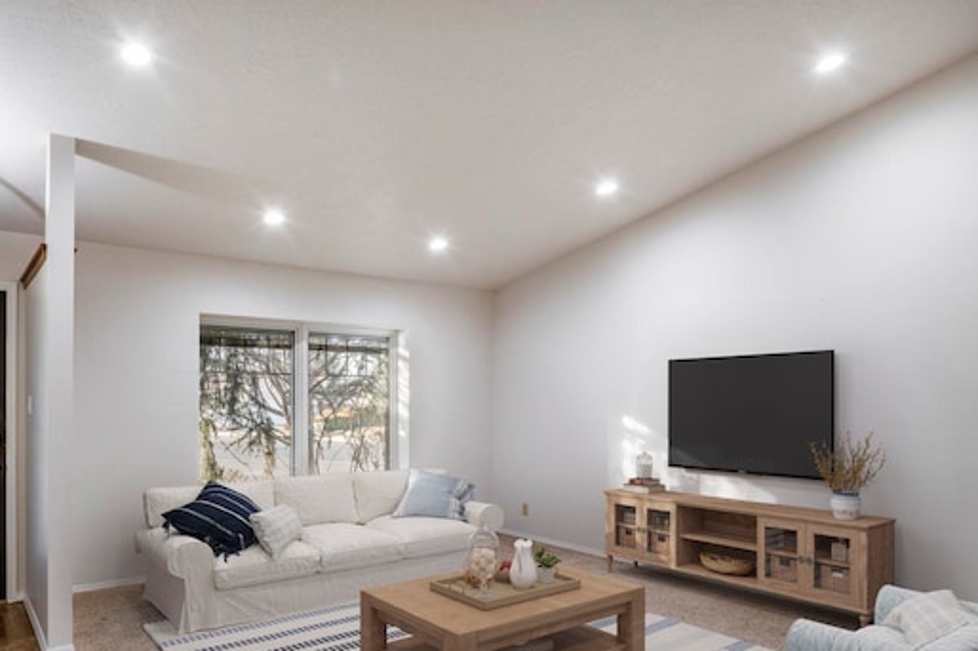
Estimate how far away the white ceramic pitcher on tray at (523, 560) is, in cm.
314.6
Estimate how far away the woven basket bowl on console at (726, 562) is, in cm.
448.0
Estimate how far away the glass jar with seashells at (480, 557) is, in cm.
314.6
